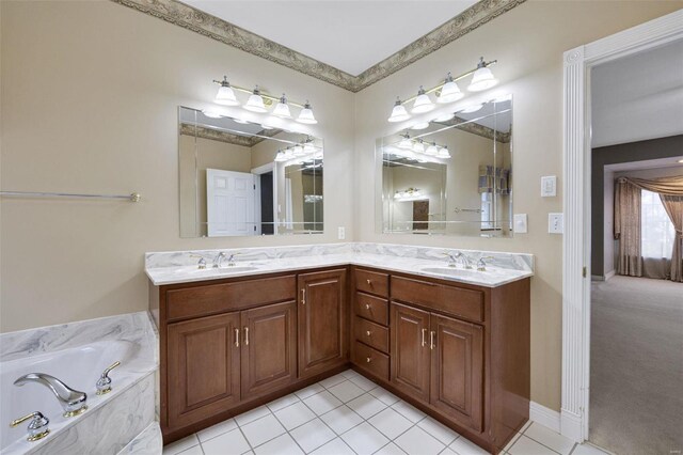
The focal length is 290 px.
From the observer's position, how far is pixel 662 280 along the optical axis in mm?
5820

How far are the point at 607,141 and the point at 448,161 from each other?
457 centimetres

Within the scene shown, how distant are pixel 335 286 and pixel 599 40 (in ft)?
6.94

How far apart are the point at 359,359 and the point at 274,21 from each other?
2.60 m

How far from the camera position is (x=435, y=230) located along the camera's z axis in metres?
2.38

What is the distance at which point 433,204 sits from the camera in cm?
244

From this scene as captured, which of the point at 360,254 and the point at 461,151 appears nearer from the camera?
the point at 461,151

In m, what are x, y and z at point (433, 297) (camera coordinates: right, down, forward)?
(0.54, 0.41, 1.73)

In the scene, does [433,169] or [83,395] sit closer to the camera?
[83,395]

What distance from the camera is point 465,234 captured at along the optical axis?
217 cm

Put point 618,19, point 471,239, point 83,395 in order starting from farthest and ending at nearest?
1. point 471,239
2. point 618,19
3. point 83,395

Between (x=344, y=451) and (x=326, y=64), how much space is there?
296 centimetres

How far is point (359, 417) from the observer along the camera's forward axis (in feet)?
5.95

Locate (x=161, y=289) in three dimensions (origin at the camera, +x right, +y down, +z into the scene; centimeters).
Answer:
(-94, 33, 154)

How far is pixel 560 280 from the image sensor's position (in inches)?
66.1

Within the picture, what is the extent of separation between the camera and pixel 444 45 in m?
2.27

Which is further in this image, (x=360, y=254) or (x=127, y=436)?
(x=360, y=254)

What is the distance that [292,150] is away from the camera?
8.65ft

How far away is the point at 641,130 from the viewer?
4363 millimetres

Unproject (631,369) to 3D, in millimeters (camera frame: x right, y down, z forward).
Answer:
(2300, 1122, 2336)

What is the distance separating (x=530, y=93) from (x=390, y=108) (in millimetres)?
1180

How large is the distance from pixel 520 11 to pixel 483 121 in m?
0.66

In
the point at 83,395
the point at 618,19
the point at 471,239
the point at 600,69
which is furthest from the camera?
the point at 600,69
